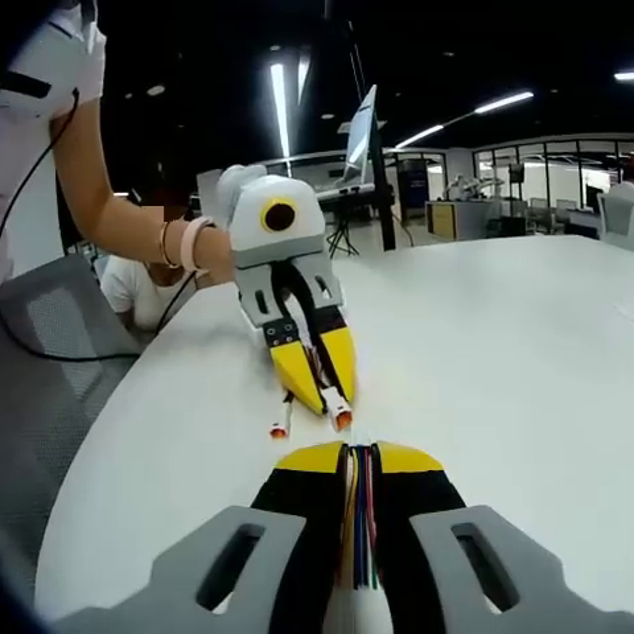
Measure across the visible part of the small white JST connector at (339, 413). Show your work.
Real size ≈ 2.6 cm
Opposite edges: (331, 387), (344, 428)
Size in the image = √((344 − 331)² + (428 − 387)²) = 43 px
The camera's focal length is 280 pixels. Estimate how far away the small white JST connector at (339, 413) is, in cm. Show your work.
Depth = focal length × real size ÷ size in the image = 280 × 2.6 ÷ 43 = 16.9 cm
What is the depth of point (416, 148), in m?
4.840
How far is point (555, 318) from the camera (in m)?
0.238
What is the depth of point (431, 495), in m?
0.067
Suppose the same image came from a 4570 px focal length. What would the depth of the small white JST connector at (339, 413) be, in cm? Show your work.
Depth = focal length × real size ÷ size in the image = 4570 × 2.6 ÷ 43 = 276.3 cm
